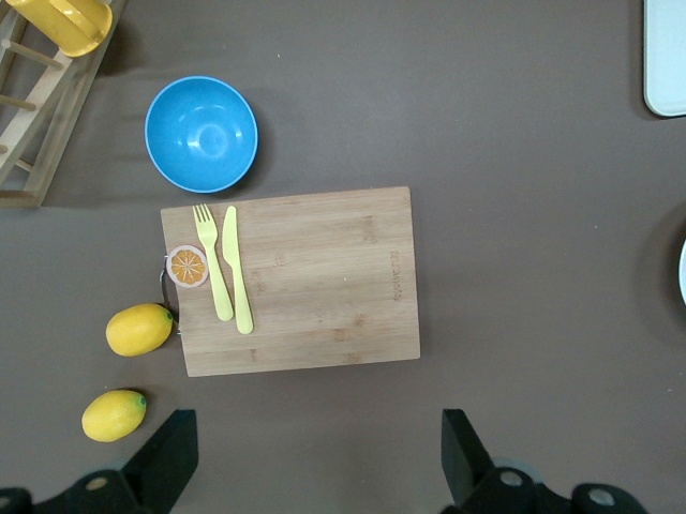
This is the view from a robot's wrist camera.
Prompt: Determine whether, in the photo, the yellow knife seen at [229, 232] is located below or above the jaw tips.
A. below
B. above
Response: B. above

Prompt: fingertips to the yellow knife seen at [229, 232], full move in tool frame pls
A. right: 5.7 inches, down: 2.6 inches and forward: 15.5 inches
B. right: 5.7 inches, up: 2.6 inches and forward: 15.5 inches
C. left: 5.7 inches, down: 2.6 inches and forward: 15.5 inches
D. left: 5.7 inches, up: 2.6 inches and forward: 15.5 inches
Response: D. left: 5.7 inches, up: 2.6 inches and forward: 15.5 inches

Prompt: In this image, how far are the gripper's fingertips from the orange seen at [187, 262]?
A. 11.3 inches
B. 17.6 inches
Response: B. 17.6 inches

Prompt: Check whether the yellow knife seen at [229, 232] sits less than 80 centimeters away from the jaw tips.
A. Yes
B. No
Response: A. Yes

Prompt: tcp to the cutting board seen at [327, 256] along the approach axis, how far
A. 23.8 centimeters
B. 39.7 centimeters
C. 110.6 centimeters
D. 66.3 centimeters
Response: B. 39.7 centimeters

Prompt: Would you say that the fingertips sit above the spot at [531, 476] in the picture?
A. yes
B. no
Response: A. yes

